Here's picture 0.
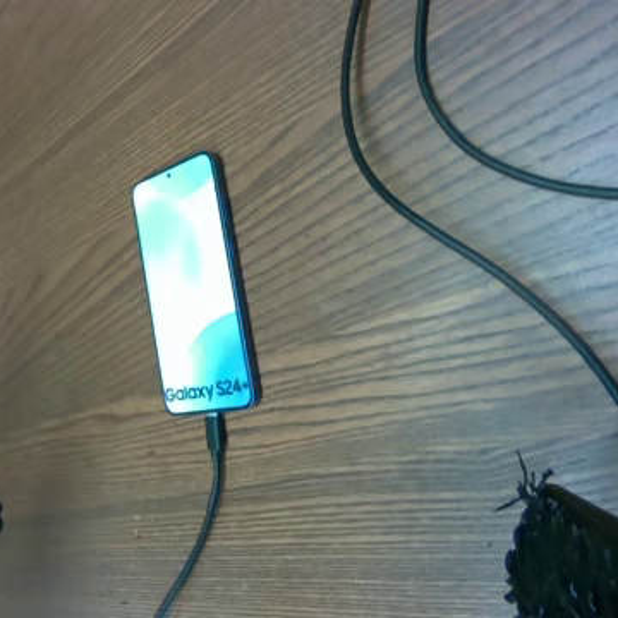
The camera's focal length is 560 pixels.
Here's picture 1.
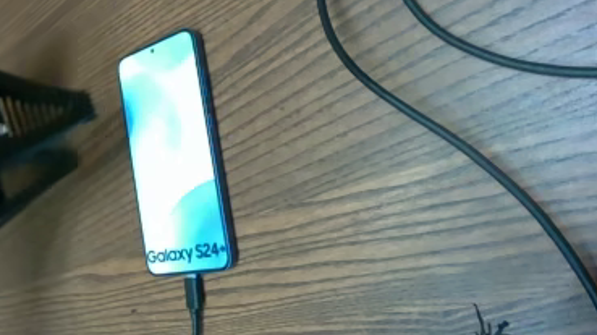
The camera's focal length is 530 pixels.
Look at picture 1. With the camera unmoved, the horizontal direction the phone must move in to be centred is right.
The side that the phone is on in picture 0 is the left.
